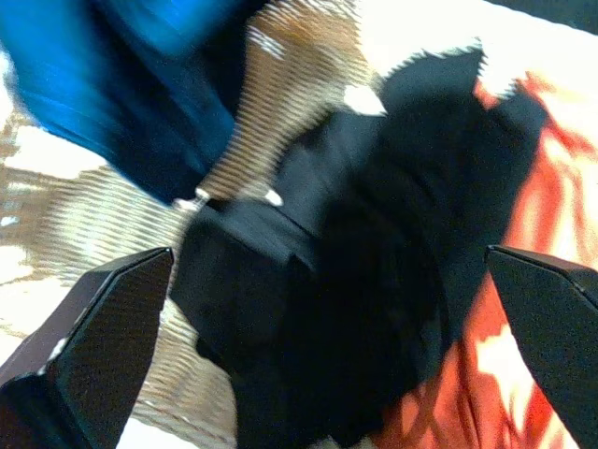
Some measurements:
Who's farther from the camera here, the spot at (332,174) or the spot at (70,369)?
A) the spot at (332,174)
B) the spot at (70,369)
A

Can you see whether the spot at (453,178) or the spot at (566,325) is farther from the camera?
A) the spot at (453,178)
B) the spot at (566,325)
A

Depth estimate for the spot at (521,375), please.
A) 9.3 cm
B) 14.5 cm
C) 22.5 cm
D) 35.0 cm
C

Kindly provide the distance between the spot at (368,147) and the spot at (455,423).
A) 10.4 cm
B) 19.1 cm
B

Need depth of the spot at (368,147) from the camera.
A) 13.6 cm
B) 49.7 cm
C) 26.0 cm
C

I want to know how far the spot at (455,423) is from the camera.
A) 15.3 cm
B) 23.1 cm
B

